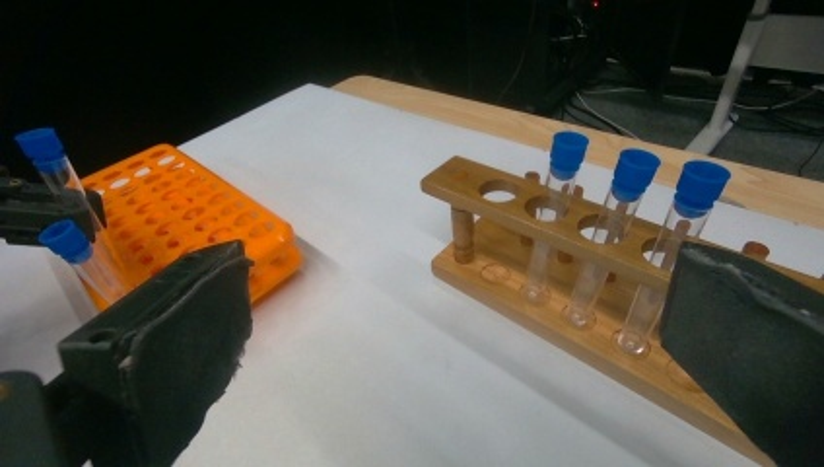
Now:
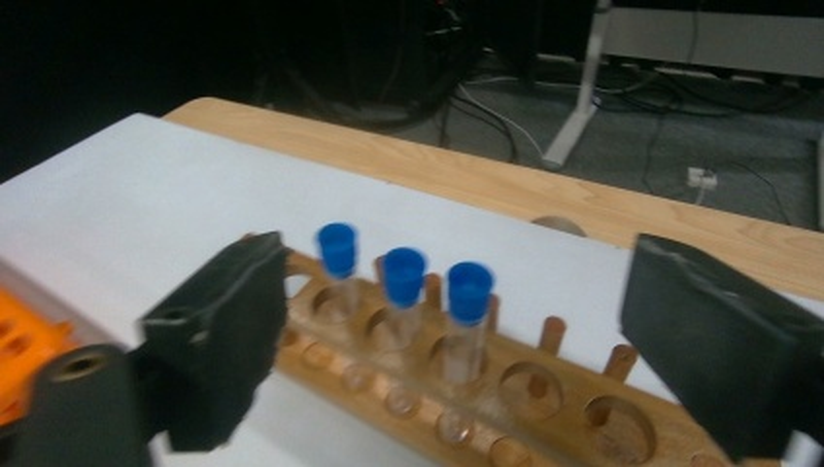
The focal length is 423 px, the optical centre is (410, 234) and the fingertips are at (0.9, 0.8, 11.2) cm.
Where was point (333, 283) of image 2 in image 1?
[551, 187]
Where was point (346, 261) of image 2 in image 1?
[575, 162]
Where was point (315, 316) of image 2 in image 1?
[527, 215]
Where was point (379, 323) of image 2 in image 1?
[586, 228]
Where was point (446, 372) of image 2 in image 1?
[655, 264]
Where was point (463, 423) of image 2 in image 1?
[641, 338]
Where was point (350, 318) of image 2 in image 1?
[563, 218]
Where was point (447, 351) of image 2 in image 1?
[656, 249]
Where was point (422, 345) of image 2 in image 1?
[633, 242]
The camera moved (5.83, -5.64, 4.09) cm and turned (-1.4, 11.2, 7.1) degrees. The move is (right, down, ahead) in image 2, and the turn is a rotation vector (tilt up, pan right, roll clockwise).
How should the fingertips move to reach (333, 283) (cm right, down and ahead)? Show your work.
Match in image 1: (551, 187)
Lens distortion: small
Corrected for the turn = (551, 187) rotated by (1.4, -11.2, -7.1) degrees = (457, 167)
Shift in x = 457 - 333 = 124 px
Pixels from centre = 457 - 410 = 47 px
Depth = (focal length * move right - pixels from centre * move ahead) / shift = (423 * 5.83 - 47 * 4.09) / 124 = (2466.09 - 192.23) / 124 = 2273.86 / 124 = 18.3 cm
Right of the camera = (x - centre x) * depth / focal length = (333 - 410) * 18.3 / 423 = -3.3 cm
Down from the camera = (y - centre y) * depth / focal length = (283 - 234) * 18.3 / 423 = 2.1 cm
Offset = (right, down, depth) - fingertips = (-3.3, 2.1, 18.3) - (0.9, 0.8, 11.2) = (-4.2, 1.3, 7.1) cm
Between the fingers? no
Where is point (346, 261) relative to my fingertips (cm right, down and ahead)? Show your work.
Match in image 1: (575, 162)
Lens distortion: small
Corrected for the turn = (575, 162) rotated by (1.4, -11.2, -7.1) degrees = (476, 141)
Shift in x = 476 - 346 = 130 px
Pixels from centre = 476 - 410 = 66 px
Depth = (focal length * move right - pixels from centre * move ahead) / shift = (423 * 5.83 - 66 * 4.09) / 130 = (2466.09 - 269.94) / 130 = 2196.15 / 130 = 16.9 cm
Right of the camera = (x - centre x) * depth / focal length = (346 - 410) * 16.9 / 423 = -2.6 cm
Down from the camera = (y - centre y) * depth / focal length = (261 - 234) * 16.9 / 423 = 1.1 cm
Offset = (right, down, depth) - fingertips = (-2.6, 1.1, 16.9) - (0.9, 0.8, 11.2) = (-3.5, 0.3, 5.7) cm
Between the fingers? no
